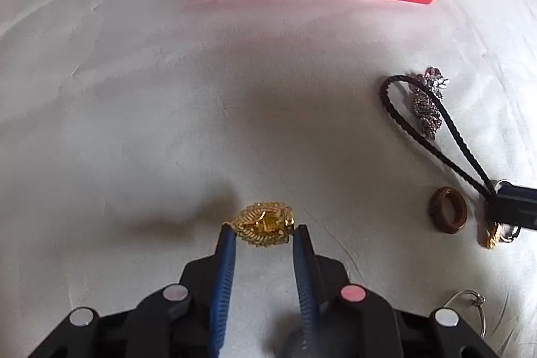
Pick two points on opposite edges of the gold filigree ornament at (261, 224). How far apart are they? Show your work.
Real size ≈ 1.9 cm
Opposite edges: (261, 202), (261, 246)
Apparent size = 246 − 202 = 44 px
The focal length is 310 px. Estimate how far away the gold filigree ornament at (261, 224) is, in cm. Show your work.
Distance from the camera = focal length × real size / apparent size = 310 × 1.9 / 44 = 13.4 cm
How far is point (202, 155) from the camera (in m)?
0.147
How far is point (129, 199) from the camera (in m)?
0.132
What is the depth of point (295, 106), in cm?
16.7
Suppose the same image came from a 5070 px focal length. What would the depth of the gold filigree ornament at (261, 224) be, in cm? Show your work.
Distance from the camera = focal length × real size / apparent size = 5070 × 1.9 / 44 = 218.9 cm
